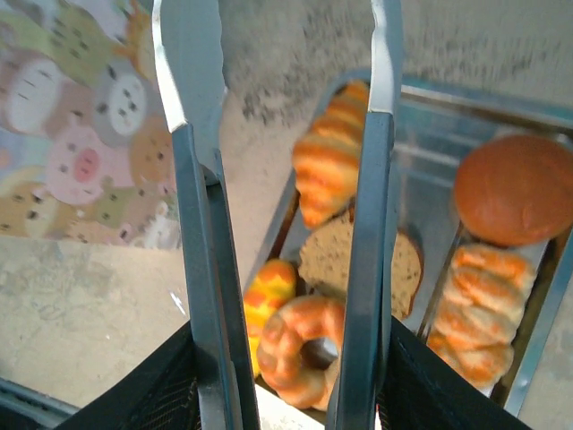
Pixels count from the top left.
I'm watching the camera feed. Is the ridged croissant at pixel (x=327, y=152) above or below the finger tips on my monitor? In the image, the ridged croissant at pixel (x=327, y=152) is above the finger tips.
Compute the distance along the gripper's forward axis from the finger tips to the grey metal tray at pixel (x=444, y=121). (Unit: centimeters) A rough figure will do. 27 centimeters.
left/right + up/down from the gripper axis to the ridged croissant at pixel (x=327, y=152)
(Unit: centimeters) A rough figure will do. The gripper should go 3 centimeters to the right and 3 centimeters down.
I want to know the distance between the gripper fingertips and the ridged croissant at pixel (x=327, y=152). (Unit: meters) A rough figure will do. I'd put it at 0.24 meters.
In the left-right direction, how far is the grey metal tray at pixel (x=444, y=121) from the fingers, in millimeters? From here, 148 millimeters to the right.
